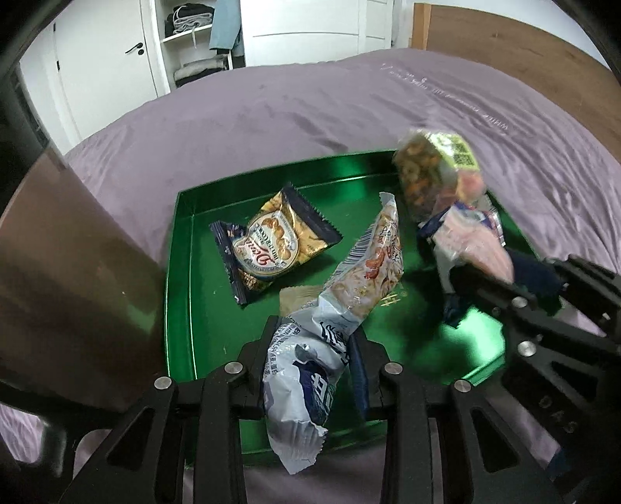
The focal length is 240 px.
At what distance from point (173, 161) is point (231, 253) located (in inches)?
7.95

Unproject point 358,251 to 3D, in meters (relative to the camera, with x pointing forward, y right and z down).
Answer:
(0.107, 0.021, -0.005)

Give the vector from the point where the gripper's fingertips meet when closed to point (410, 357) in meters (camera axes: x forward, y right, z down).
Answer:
(0.005, 0.063, 0.026)

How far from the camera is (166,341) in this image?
0.381ft

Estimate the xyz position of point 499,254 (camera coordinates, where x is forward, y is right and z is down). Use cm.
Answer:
(9.9, 10.0, -0.4)

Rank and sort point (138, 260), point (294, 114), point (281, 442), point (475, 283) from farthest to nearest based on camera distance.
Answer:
point (294, 114)
point (138, 260)
point (475, 283)
point (281, 442)

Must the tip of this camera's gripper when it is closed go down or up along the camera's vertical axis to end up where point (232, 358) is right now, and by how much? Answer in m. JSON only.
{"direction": "down", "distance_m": 0.027}

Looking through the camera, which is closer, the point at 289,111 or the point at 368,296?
the point at 368,296

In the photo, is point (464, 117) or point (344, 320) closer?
point (344, 320)

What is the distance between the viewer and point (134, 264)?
0.107 meters

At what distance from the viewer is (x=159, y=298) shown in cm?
12.8

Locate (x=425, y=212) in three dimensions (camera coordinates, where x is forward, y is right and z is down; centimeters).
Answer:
(18.2, 9.5, -4.2)

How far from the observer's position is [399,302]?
6.22 inches

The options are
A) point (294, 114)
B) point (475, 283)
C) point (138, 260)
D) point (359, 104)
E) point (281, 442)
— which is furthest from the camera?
point (359, 104)

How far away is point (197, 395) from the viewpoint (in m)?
0.065

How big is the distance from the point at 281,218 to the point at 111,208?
0.233m

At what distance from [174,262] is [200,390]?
0.116 m

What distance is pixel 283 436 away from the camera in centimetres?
6.5

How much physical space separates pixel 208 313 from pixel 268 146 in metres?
0.198

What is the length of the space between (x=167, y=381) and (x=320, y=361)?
0.059 m

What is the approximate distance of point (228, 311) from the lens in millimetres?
158

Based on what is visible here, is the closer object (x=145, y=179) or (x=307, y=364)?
(x=307, y=364)

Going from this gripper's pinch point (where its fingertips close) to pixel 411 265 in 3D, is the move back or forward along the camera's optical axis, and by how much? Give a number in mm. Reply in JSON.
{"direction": "forward", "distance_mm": 43}

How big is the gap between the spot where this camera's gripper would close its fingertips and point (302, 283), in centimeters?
4.2

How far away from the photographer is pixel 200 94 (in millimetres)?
466

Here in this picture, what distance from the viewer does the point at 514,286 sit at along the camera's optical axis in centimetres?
7.9

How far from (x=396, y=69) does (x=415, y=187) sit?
2.322 feet
